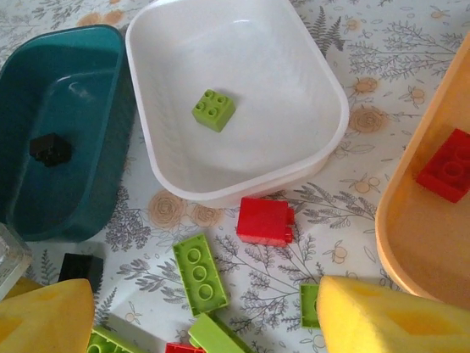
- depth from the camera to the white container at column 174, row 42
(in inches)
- Approx. 15.6 in
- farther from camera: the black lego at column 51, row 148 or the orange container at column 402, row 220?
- The black lego
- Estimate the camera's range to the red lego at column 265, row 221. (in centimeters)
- Approx. 26.4 cm
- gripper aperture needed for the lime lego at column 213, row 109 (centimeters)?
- Approx. 3.6 cm
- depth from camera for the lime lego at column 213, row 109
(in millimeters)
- Approx. 328 mm
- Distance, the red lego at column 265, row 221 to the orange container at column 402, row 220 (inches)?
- Approx. 4.3 in
